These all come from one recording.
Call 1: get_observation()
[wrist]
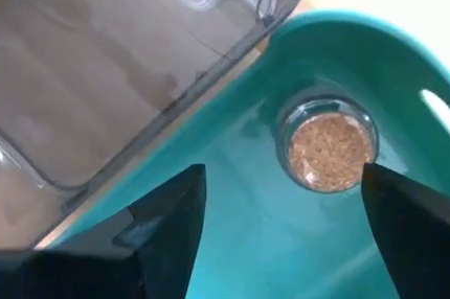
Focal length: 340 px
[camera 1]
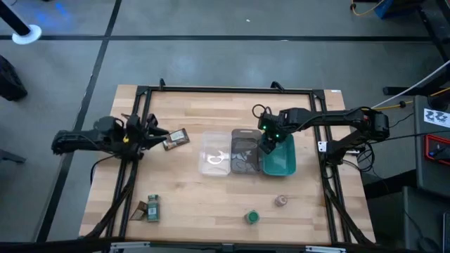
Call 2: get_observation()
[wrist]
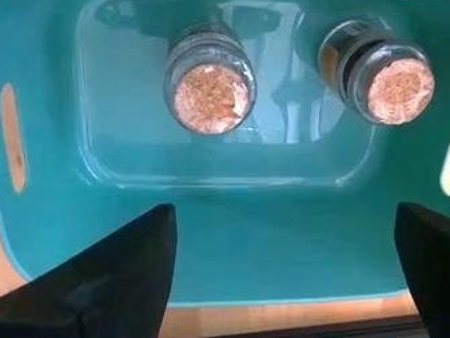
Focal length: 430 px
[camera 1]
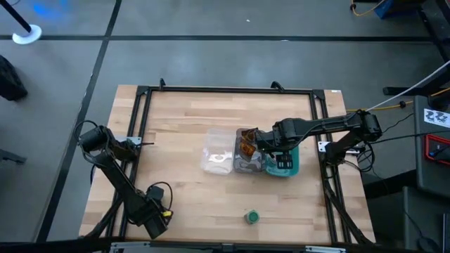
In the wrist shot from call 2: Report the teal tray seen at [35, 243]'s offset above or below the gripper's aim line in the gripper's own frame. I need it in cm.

4.9 cm down

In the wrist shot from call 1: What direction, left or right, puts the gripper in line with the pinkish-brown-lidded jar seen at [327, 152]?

right

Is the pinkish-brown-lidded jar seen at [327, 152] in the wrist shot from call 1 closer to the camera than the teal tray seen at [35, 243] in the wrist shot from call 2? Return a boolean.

true

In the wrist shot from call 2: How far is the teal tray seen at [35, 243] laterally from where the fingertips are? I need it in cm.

10.3 cm to the left

